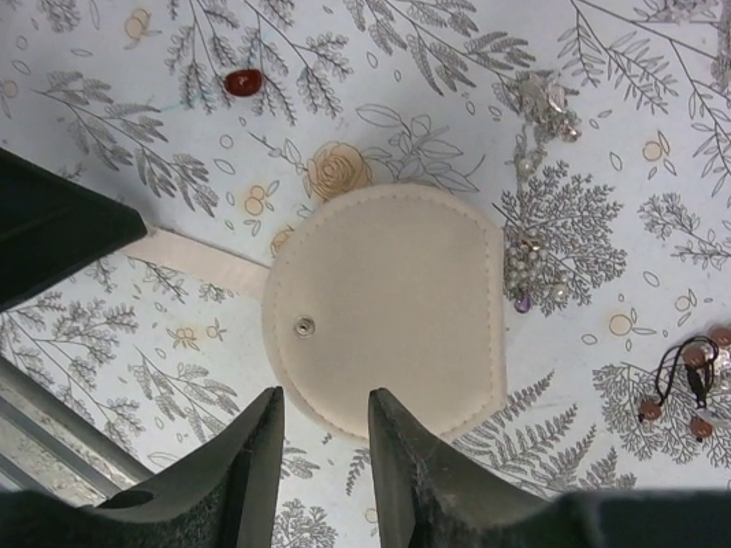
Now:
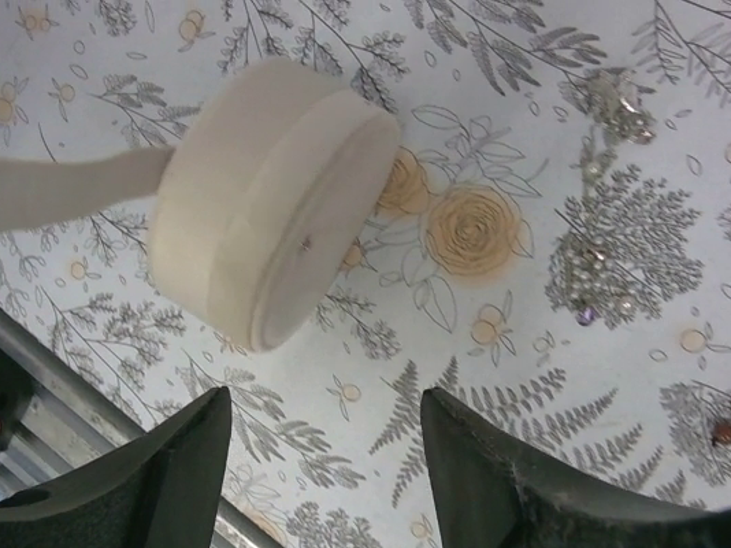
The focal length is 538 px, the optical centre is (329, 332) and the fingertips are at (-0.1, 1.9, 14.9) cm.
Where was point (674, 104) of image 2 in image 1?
[596, 105]
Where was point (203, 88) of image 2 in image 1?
[150, 86]
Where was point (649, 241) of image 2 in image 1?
[578, 233]
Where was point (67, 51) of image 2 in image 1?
[9, 46]
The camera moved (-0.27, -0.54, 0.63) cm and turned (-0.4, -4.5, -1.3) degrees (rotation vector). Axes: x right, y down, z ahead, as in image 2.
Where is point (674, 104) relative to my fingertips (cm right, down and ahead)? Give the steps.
Same point in image 1: (596, 105)
Lens distortion: small
With the camera's turn undone = (596, 105) rotated by (0.4, 4.5, 1.3) degrees = (657, 97)
Shift in x = 657 − 674 = -17 px
Pixels from centre = 657 − 329 = 328 px
Depth = (focal length × move right − pixels from centre × move ahead) / shift = (538 × (-0.27) − 328 × 0.63) / (-17) = (-145.26 − 206.64) / (-17) = -351.9 / (-17) = 20.7 cm
Right of the camera ≈ 13.5 cm
Down from the camera ≈ -8.9 cm
Offset = (right, down, depth) − fingertips = (13.5, -8.9, 20.7) − (-0.1, 1.9, 14.9) = (13.6, -10.8, 5.8) cm
If I closed now, would that point be between the fingertips? no
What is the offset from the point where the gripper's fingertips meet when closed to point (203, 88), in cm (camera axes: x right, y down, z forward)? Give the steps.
Same point in image 1: (150, 86)
Lens distortion: small
With the camera's turn undone = (150, 86) rotated by (0.4, 4.5, 1.3) degrees = (201, 84)
Shift in y = 84 − 88 = -4 px, too small to triangulate
Depth ≈ 25.1 cm
Right of the camera = (x − centre x) × depth / focal length = (203 − 329) × 25.1 / 538 = -5.9 cm
Down from the camera = (y − centre y) × depth / focal length = (88 − 332) × 25.1 / 538 = -11.4 cm
Offset = (right, down, depth) − fingertips = (-5.9, -11.4, 25.1) − (-0.1, 1.9, 14.9) = (-5.8, -13.3, 10.2) cm
If I closed now, would that point be between the fingertips? no
